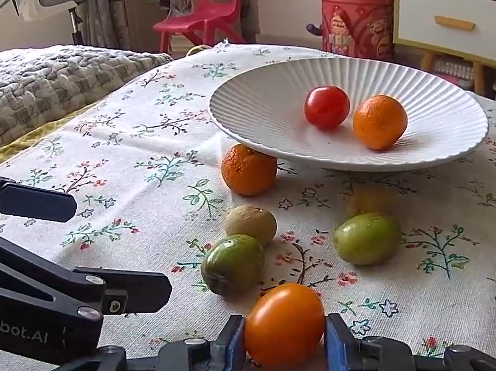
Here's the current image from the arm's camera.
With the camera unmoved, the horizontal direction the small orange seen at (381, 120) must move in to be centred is left.
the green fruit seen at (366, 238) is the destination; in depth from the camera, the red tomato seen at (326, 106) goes closer
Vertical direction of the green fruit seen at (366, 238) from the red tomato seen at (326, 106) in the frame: down
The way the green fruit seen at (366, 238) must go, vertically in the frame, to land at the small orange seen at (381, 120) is up.
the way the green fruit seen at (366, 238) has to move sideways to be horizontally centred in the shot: left.
